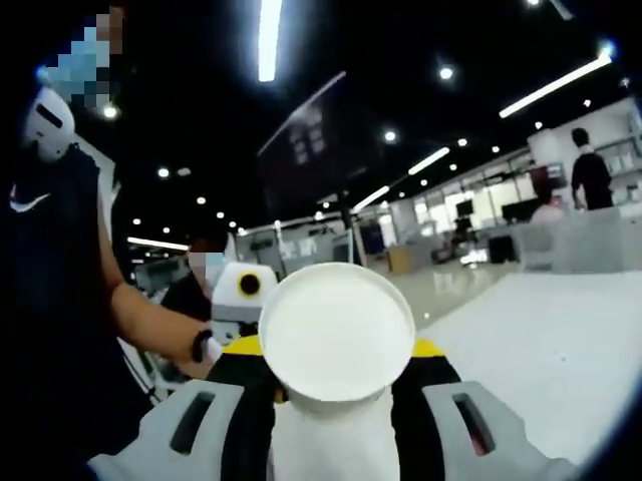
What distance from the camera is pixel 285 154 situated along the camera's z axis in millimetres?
780

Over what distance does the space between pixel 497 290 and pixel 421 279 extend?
158.85 inches

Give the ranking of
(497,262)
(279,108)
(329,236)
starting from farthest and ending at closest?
1. (329,236)
2. (497,262)
3. (279,108)

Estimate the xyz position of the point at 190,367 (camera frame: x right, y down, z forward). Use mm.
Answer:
(-584, 508, 624)

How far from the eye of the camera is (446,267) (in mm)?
4822

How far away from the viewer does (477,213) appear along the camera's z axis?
4.809m

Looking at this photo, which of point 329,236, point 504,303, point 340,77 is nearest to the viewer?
point 340,77

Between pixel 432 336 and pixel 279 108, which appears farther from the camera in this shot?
pixel 279 108

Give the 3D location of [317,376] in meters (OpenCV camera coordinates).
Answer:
(-0.005, 0.045, 0.062)

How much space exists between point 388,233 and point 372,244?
59.9cm

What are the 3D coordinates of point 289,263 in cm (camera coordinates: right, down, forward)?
(-132.4, 58.8, 660.1)

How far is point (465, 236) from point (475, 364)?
5.487 metres

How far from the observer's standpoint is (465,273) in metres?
3.874

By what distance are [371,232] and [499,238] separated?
371.9 cm

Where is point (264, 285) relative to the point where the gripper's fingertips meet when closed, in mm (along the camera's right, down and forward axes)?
(-82, -13, 85)

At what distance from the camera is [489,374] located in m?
0.306

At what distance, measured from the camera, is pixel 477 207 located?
4.741 metres

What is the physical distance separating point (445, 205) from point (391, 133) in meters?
3.359

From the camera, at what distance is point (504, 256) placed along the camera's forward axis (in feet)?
10.795

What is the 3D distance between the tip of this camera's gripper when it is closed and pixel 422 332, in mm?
652

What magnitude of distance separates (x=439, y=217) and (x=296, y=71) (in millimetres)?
5103

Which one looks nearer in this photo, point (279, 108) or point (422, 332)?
point (422, 332)

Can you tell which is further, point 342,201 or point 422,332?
point 342,201

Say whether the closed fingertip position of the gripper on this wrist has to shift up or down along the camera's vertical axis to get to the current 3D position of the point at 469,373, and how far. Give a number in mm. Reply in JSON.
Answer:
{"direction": "down", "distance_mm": 241}

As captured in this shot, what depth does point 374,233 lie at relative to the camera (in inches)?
247.76

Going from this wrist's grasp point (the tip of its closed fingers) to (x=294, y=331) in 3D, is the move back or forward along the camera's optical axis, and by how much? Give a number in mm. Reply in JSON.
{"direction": "back", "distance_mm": 57}

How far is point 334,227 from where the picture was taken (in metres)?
6.369
